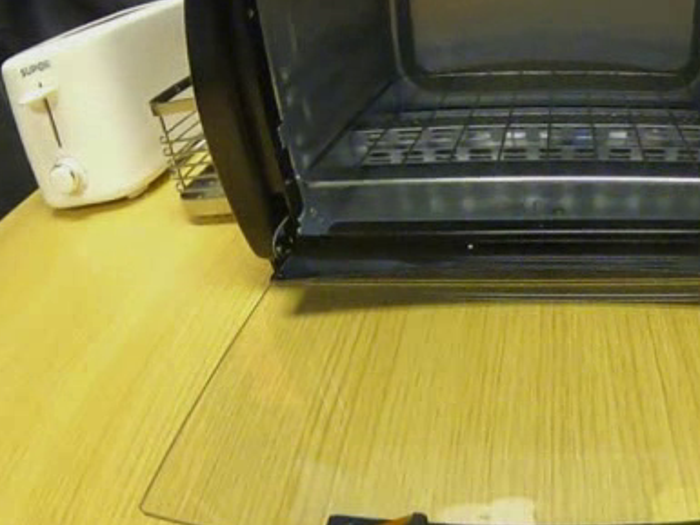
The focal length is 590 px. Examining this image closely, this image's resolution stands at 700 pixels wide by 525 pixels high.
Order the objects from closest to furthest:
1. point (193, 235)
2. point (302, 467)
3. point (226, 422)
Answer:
1. point (302, 467)
2. point (226, 422)
3. point (193, 235)

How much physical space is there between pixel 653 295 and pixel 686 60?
249 millimetres

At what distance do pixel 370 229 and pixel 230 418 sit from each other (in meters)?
0.116

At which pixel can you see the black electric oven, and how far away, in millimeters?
[582,99], 362 millimeters

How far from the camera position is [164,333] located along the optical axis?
0.297m

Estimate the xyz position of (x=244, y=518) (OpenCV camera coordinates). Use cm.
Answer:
(-4.6, 10.2, 19.4)

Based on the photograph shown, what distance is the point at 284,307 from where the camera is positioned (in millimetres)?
288

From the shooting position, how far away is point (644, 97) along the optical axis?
0.350 m

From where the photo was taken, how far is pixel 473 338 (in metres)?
0.239

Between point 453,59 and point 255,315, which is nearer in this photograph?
point 255,315

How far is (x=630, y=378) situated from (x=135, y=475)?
0.210 m

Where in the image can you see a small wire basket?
(191,144)

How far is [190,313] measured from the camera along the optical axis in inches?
12.00

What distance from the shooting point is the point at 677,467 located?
160mm

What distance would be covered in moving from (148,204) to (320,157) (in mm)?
200

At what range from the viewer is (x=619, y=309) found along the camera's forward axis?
0.230m

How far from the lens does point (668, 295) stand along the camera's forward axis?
0.230 m

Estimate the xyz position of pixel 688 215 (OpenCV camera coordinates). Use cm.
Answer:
(14.8, -2.6, 22.6)

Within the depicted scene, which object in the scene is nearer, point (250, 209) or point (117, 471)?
point (117, 471)

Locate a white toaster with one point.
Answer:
(93, 99)
